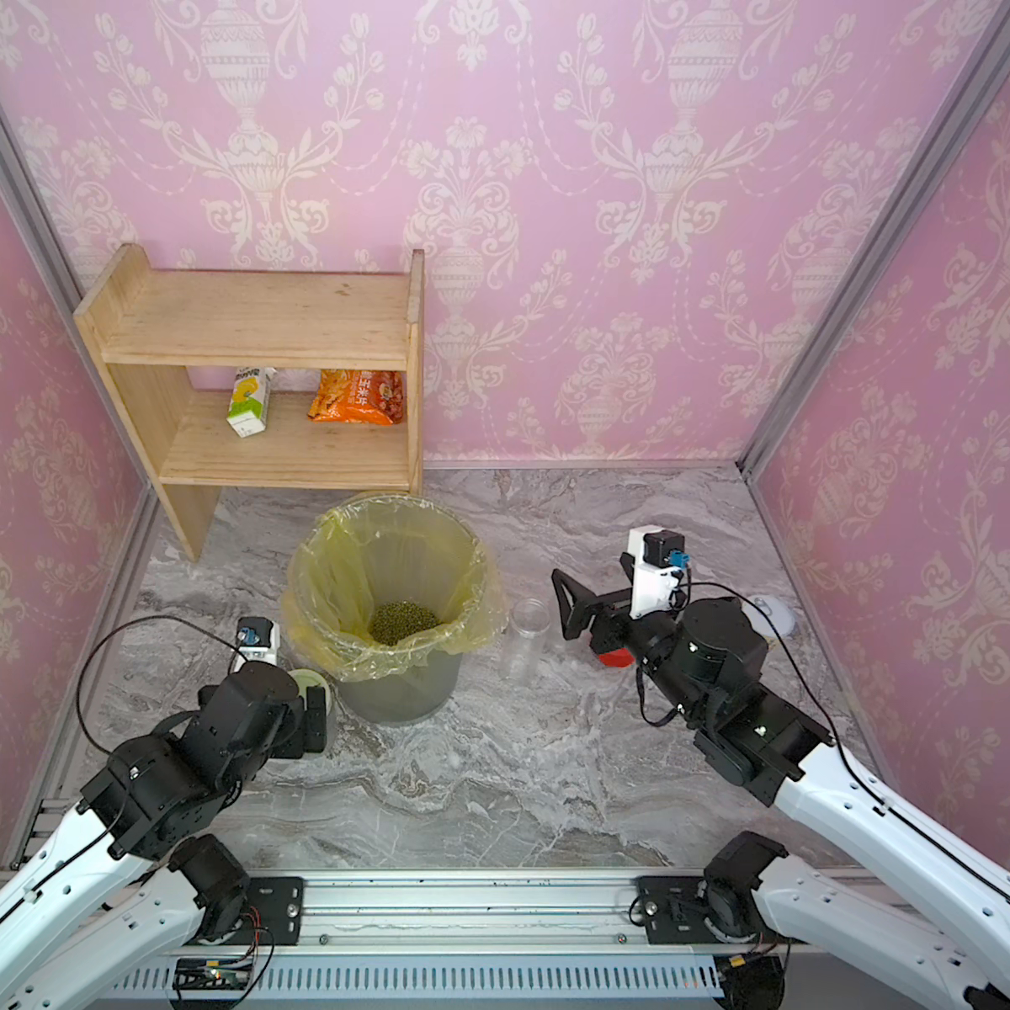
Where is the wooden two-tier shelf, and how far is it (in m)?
(180, 437), 0.979 m
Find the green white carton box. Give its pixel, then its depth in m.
(247, 413), 0.942 m
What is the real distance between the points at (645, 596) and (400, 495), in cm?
33.2
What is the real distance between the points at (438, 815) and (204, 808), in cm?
41.6
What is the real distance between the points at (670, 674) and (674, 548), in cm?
12.2
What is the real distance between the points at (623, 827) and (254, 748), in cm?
53.1
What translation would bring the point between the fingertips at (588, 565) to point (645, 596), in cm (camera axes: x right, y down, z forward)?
2.9, 2.5, -10.4
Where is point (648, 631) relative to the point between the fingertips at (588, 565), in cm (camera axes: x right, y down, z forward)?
3.3, 6.1, -10.2
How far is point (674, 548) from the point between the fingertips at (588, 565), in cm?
14.2
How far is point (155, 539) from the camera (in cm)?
113.2
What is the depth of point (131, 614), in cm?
103.1
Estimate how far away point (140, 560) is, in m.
1.118
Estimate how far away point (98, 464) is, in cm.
108.5
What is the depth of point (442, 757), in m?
0.873
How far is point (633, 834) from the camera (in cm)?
81.0
